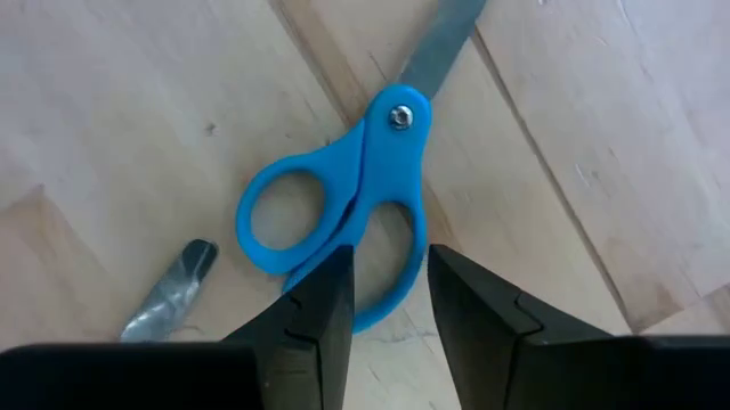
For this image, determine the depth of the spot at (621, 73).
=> I'd estimate 10.6 cm.
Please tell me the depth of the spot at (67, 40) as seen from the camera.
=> It's roughly 10.2 cm from the lens.
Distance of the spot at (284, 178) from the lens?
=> 10.9 cm, roughly.
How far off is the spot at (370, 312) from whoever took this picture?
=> The camera is 11.3 cm from the spot at (370, 312).
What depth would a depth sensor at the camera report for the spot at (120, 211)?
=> 11.0 cm from the camera.
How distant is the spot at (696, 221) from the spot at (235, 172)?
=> About 14.1 cm, straight-line.
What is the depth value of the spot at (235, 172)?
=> I'd say 10.9 cm.
